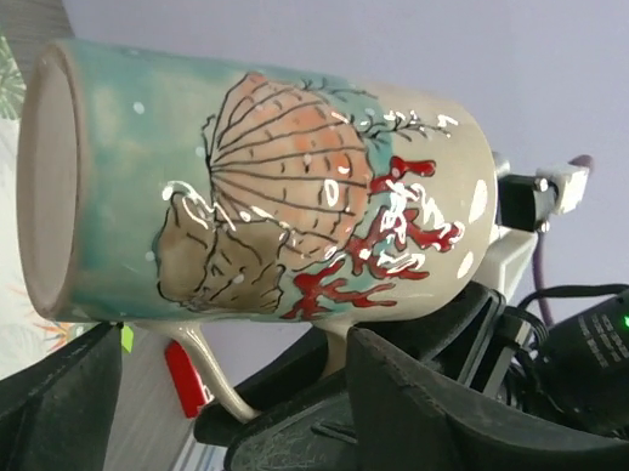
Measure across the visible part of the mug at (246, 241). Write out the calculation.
Real size ≈ 12.9 cm
Edge pixels: (17, 209), (473, 273)
Size in pixels = √((473 - 17)² + (273 - 209)²) = 460 px
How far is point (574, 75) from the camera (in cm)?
58.5
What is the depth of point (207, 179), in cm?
11.3
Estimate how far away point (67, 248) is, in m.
0.11
